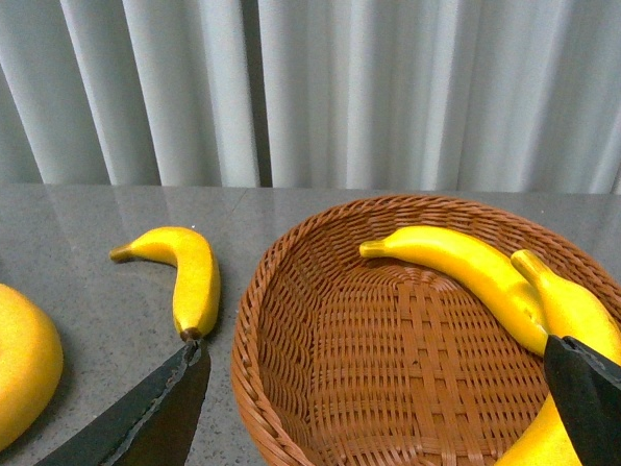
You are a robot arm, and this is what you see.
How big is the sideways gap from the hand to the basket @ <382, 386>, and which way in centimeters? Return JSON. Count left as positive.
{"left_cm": -2.7}

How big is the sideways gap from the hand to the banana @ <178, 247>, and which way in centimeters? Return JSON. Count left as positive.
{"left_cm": 15.6}

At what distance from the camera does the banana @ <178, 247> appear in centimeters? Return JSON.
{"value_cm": 40.1}

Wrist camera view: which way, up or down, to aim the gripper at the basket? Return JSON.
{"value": "down"}

